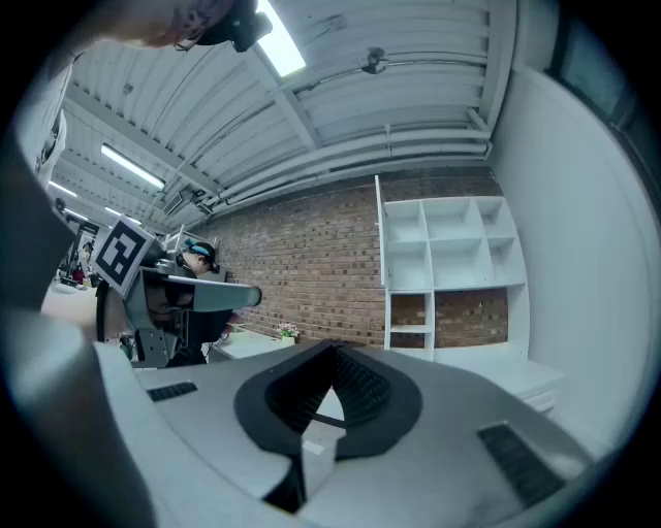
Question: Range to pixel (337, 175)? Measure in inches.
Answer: 66.7 inches.

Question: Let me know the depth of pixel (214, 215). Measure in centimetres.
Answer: 268.1 centimetres.

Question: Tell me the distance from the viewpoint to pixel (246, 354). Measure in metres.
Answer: 0.958 metres.

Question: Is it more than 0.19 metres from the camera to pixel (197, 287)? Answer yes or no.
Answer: No.

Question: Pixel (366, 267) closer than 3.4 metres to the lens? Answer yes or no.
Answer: Yes.

